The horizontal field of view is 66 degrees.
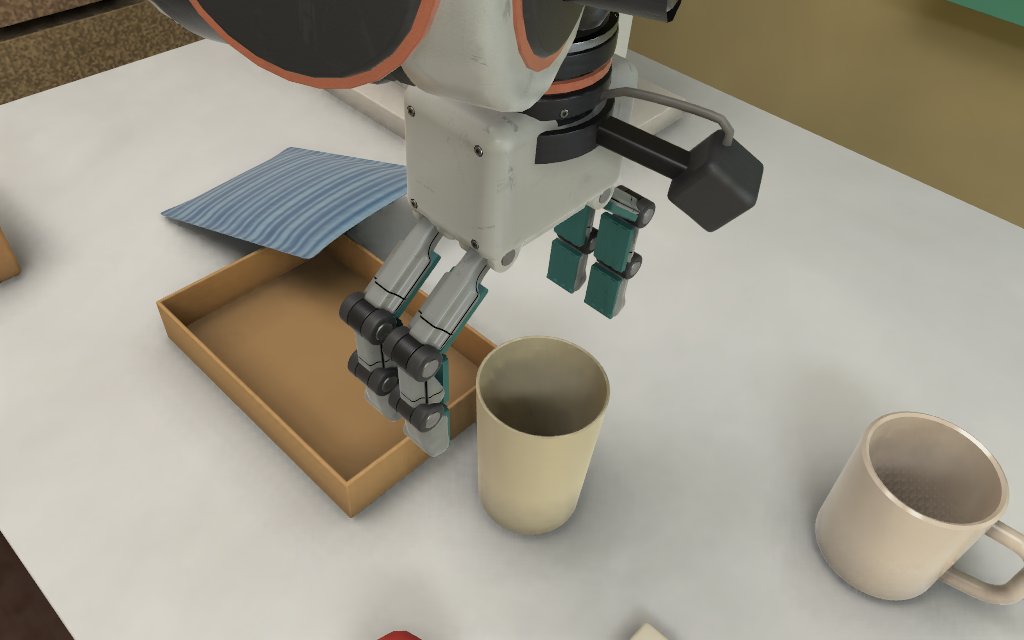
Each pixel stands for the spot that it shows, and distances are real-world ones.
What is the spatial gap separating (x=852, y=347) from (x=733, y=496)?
0.192 metres

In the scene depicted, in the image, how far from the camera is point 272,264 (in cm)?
63.6

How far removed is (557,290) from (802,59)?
1579mm

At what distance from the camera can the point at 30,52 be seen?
959 mm

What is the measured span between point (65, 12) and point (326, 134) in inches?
18.14

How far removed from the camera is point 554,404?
506mm

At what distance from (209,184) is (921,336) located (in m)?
0.644

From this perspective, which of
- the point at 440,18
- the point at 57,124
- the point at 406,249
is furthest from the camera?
the point at 57,124

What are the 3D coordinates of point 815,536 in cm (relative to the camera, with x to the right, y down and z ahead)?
(19.8, 14.1, 51.2)

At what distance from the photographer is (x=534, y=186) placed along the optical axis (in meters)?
0.296

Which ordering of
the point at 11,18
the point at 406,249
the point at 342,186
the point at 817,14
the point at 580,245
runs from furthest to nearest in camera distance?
the point at 817,14 > the point at 11,18 > the point at 342,186 > the point at 580,245 > the point at 406,249

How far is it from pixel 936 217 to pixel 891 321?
0.179 meters

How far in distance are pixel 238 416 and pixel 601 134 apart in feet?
1.210

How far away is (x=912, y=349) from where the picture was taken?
64.0cm

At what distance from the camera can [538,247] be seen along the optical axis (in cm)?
70.2

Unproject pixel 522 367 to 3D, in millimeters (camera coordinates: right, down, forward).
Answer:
(6, 29, 485)

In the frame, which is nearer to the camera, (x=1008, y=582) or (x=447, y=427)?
(x=447, y=427)

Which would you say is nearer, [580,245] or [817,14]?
[580,245]

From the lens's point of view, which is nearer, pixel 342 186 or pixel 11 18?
pixel 342 186

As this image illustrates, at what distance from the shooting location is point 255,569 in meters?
0.472

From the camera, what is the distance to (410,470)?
524 millimetres

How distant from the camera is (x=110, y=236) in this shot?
67.6 centimetres

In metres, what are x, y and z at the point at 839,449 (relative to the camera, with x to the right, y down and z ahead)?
(0.235, 0.093, 0.563)
